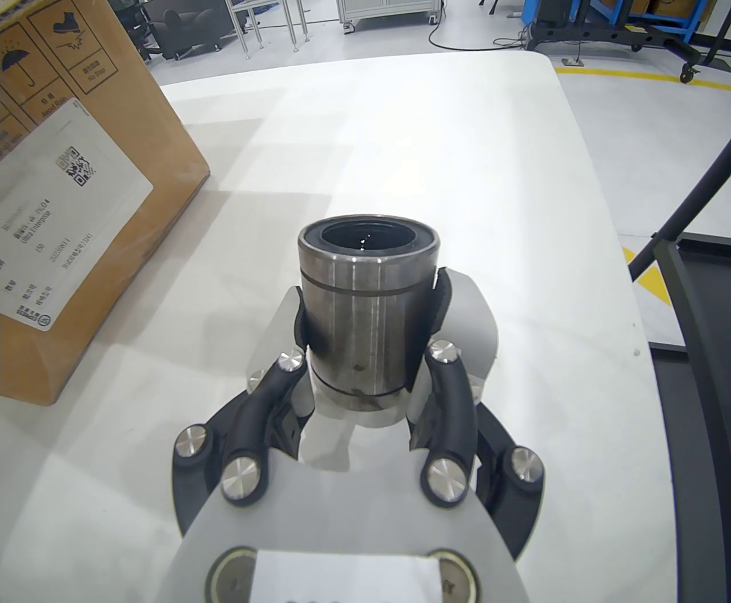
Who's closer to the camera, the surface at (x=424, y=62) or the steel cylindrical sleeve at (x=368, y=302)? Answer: steel cylindrical sleeve at (x=368, y=302)
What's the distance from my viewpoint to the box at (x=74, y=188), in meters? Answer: 0.163
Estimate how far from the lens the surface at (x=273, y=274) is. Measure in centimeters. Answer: 18.9
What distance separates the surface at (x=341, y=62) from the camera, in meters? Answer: 0.369
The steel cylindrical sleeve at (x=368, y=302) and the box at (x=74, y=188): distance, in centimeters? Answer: 21.1
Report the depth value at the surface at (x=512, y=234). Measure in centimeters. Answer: 17.5
